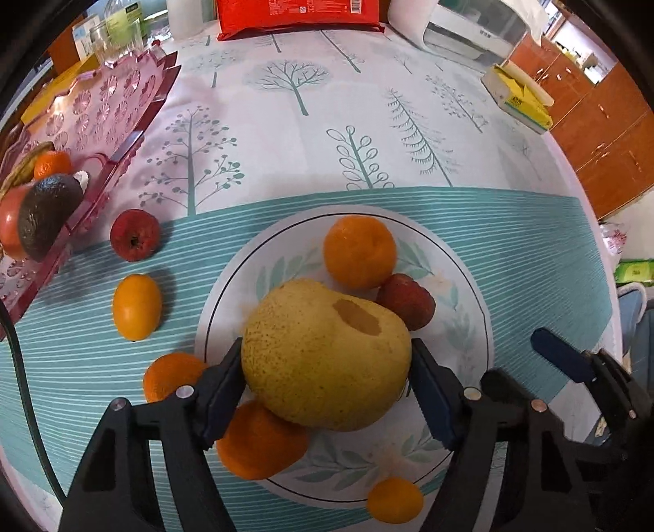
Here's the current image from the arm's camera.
shallower of pixel (420, 435) and pixel (141, 318): Pixel (141, 318).
straight-line distance the yellow-orange fruit near (137, 307) to the large yellow pear near (327, 352): 0.10 metres.
larger camera distance the large yellow pear near (327, 352) or the small red fruit near (406, 301): The small red fruit.
the yellow-orange fruit near (137, 307) depth estimate: 0.10 metres.
